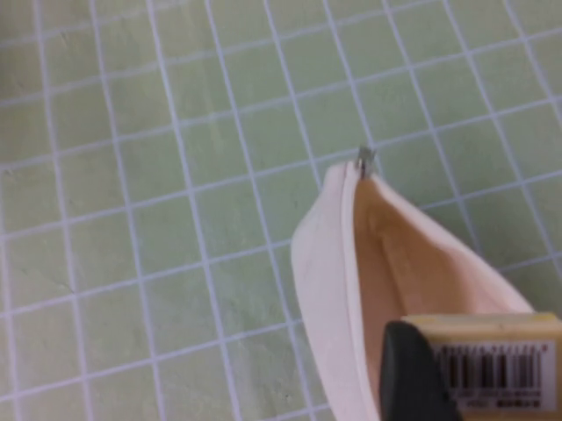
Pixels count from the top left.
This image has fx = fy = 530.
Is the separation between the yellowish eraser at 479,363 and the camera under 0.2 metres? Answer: yes
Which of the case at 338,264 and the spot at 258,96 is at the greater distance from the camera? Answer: spot at 258,96
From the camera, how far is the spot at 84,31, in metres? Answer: 0.391
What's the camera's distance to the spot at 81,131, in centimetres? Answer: 36.7
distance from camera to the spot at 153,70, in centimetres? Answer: 37.8
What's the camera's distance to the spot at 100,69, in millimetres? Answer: 381
